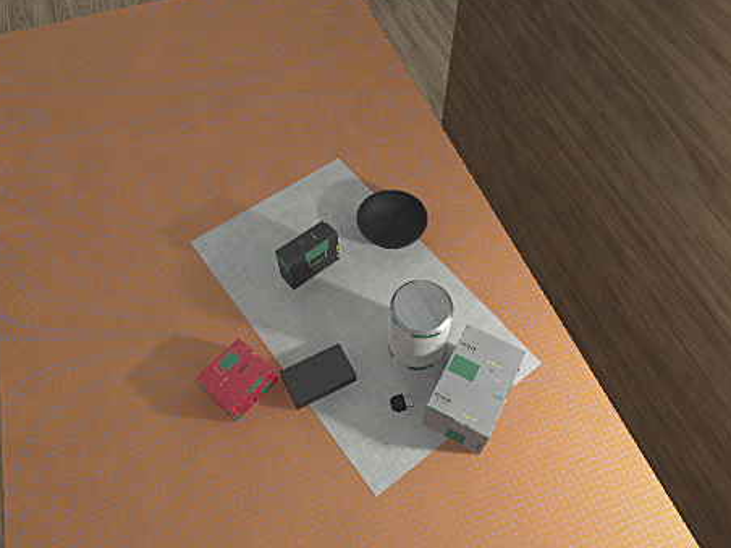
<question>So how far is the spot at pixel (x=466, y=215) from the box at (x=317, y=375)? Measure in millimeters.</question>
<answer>341 mm.</answer>
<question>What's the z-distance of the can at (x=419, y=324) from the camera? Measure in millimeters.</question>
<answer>678 mm.</answer>
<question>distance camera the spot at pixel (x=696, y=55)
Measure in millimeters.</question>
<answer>832 mm.</answer>
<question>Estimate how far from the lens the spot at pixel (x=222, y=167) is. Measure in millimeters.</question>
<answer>952 mm.</answer>
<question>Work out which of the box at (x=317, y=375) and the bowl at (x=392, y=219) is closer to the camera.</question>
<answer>The box.</answer>
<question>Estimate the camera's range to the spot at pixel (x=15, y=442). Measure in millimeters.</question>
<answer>722 mm.</answer>
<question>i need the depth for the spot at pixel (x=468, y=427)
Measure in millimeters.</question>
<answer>658 mm.</answer>
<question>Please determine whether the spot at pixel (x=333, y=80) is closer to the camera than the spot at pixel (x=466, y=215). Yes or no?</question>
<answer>No.</answer>
